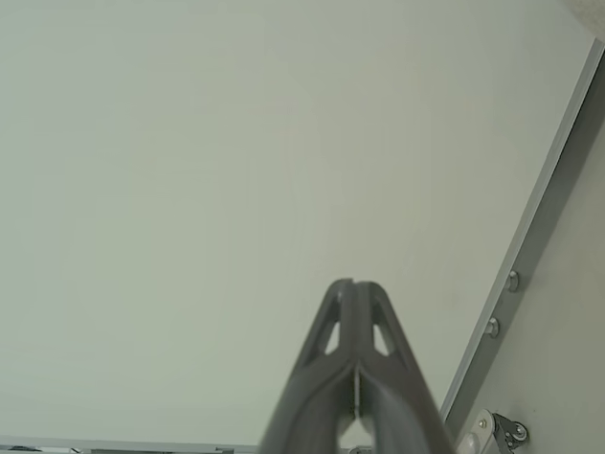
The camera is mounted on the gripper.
[INFO] point <467, 128> distance to camera: 646 mm
[INFO] point <54, 35> camera range: 568 mm
[INFO] distance from camera to point <338, 152>: 653 mm
[INFO] depth of point <225, 124>: 629 mm
[INFO] distance from point <338, 152> to point <467, 128>: 184 mm
